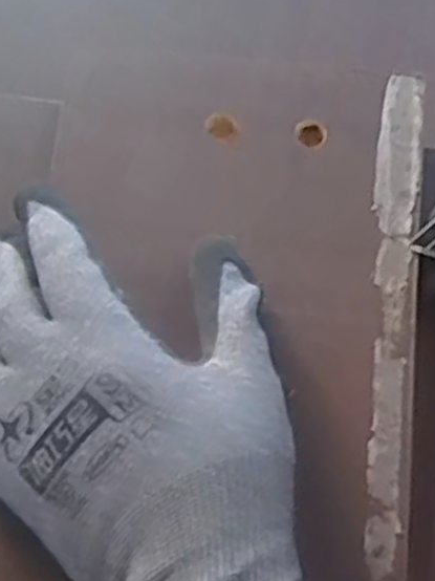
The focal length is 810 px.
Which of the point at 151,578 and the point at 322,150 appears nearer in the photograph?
the point at 151,578

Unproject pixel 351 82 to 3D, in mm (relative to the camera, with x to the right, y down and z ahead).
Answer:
(55, -84, 329)

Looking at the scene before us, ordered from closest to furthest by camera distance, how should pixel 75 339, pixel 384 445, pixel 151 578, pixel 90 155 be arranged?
pixel 151 578, pixel 75 339, pixel 384 445, pixel 90 155

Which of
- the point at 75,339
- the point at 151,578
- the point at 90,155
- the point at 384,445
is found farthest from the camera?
the point at 90,155

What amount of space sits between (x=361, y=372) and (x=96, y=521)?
111 millimetres

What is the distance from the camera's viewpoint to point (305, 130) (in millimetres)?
325

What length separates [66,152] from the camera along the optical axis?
31.7 centimetres

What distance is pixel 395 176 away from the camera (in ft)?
1.038

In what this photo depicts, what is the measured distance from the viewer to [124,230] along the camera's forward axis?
0.308m

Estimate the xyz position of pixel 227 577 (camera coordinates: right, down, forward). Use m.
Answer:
(0.003, 0.080, 0.223)

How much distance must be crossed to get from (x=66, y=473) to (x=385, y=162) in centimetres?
17.0

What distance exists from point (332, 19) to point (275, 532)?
25.4 centimetres

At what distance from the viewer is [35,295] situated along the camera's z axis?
10.91 inches

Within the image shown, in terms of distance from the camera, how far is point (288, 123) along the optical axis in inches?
12.81

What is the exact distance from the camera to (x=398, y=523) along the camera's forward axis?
27.9 centimetres

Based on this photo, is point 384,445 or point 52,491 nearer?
point 52,491

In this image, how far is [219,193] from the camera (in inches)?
12.45

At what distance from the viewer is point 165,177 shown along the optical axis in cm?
31.5

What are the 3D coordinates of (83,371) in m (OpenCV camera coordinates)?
(-0.041, 0.025, 0.247)

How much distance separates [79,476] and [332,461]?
0.092 m

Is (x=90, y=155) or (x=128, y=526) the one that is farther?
(x=90, y=155)

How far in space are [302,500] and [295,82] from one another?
16.6 cm

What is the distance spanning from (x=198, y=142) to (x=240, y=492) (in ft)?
0.486
